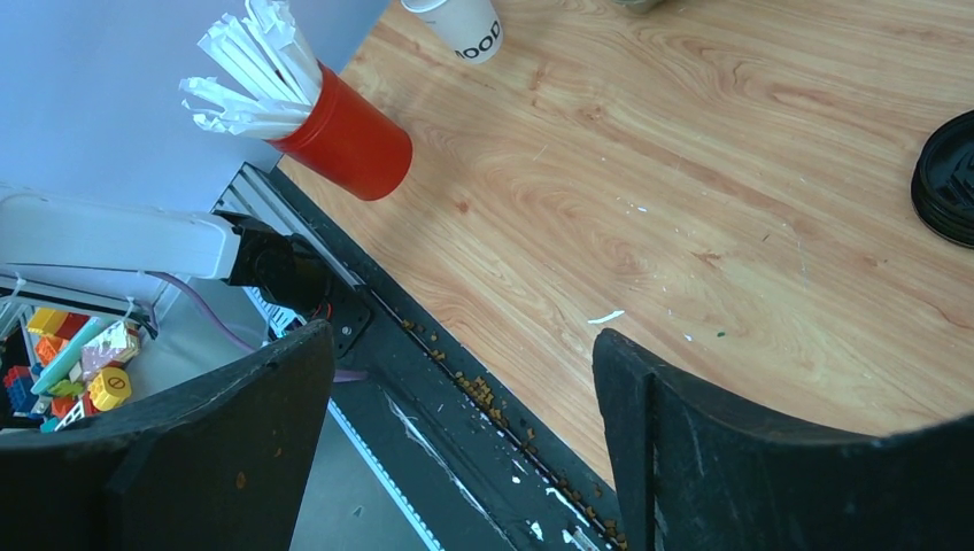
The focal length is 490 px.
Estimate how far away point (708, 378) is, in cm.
39.4
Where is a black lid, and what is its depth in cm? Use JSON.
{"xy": [944, 165], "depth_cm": 33.3}
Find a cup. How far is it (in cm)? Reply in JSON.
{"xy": [468, 31], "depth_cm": 55.9}
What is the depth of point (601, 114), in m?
0.51
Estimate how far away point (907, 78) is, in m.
0.39
